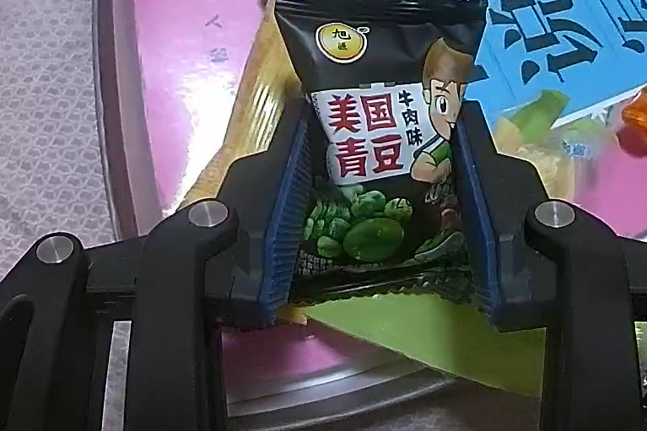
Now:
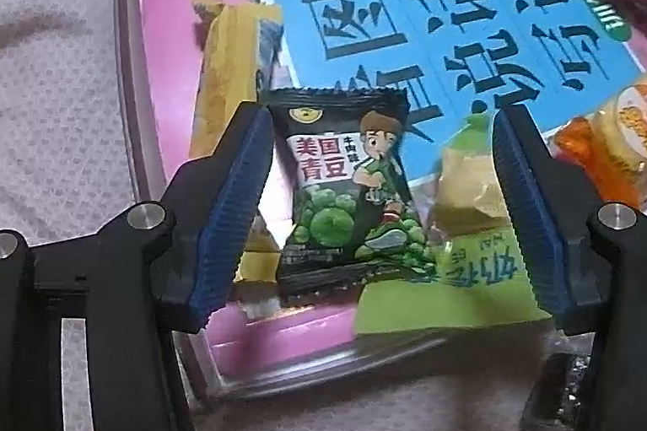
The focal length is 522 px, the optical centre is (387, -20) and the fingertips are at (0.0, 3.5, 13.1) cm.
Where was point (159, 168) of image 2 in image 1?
[144, 136]
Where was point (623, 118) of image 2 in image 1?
out of view
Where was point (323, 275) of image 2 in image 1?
[352, 287]
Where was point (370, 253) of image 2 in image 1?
[419, 264]
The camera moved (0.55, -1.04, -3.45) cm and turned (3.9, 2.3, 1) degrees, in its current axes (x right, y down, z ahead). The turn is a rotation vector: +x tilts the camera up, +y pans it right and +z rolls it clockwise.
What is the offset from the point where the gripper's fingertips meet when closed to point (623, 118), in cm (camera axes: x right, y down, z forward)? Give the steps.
In image 1: out of view, so can't triangulate
Depth by eye ≈ 18.6 cm
Right of the camera ≈ 9.4 cm
Down from the camera ≈ 5.5 cm
From the fingertips = (right, down, depth) - fingertips = (9.4, 5.5, 18.6) - (0.0, 3.5, 13.1) = (9.4, 2.0, 5.5) cm
Is that point where the fingertips would close? no
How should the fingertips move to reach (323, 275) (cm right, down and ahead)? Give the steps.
In image 1: (352, 287)
Lens distortion: too large to triangulate
Depth by eye ≈ 14.1 cm
Right of the camera ≈ -2.0 cm
Down from the camera ≈ 9.1 cm
From the fingertips = (right, down, depth) - fingertips = (-2.0, 9.1, 14.1) - (0.0, 3.5, 13.1) = (-2.0, 5.6, 1.0) cm
Is that point where the fingertips would close? no
